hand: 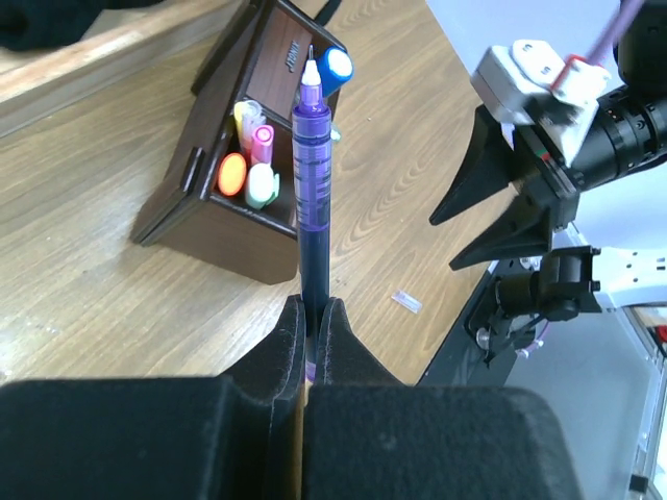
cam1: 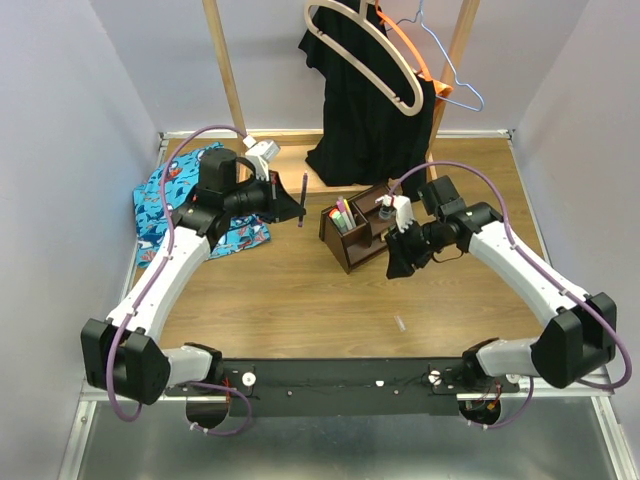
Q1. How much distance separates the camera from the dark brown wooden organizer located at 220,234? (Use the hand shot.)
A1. About 30 centimetres.

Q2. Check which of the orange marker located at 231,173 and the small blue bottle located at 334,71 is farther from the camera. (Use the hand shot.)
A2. The small blue bottle.

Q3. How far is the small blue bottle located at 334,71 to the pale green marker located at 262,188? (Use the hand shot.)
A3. About 13 centimetres.

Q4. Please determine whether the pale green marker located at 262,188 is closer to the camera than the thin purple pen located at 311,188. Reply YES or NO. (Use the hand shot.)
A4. NO.

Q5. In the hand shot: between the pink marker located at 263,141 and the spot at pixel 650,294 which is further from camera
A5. The spot at pixel 650,294.

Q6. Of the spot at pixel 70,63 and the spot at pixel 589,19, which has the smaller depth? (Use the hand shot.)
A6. The spot at pixel 70,63.

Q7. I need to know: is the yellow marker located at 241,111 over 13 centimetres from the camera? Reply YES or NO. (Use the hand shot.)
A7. YES.

